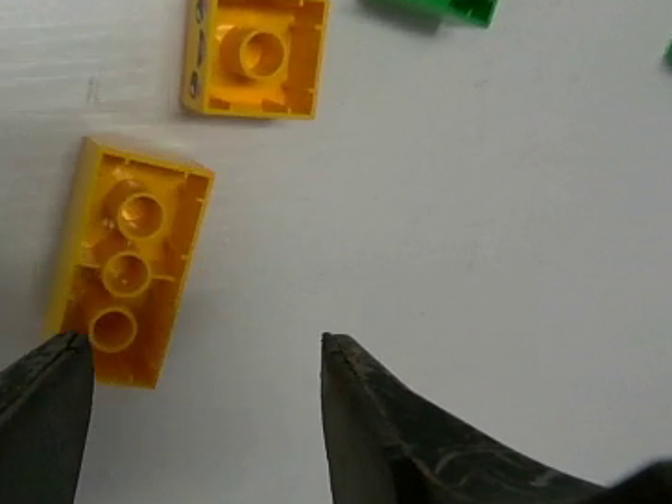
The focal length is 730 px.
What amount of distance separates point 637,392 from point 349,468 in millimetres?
255

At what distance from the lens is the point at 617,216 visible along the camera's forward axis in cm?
29.1

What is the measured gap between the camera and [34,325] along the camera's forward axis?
20.0cm

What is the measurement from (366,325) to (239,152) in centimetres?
7.9

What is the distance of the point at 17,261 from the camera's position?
192 millimetres

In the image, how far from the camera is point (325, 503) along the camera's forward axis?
0.27 m

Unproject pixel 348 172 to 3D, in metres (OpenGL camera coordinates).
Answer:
(0.003, 0.025, -0.232)

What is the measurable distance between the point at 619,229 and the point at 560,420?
3.24 inches

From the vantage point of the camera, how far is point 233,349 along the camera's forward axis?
0.764 ft

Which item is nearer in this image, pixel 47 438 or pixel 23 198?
pixel 47 438

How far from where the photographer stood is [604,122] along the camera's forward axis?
0.27 m

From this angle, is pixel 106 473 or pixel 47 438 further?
pixel 106 473

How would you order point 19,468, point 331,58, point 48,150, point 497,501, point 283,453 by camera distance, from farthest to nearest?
1. point 283,453
2. point 331,58
3. point 48,150
4. point 19,468
5. point 497,501

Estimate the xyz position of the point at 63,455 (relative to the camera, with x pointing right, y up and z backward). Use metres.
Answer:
(-0.046, -0.035, -0.118)

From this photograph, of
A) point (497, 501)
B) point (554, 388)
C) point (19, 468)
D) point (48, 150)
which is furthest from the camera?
point (554, 388)

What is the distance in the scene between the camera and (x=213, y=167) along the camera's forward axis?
211 millimetres

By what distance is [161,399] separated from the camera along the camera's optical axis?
227 millimetres

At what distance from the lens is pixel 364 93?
0.742ft

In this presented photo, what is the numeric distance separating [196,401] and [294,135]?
9.1cm

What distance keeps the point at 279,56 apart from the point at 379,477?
0.13m

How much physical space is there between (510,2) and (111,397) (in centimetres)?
17.7

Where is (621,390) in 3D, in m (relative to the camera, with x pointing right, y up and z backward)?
(0.120, -0.059, -0.325)
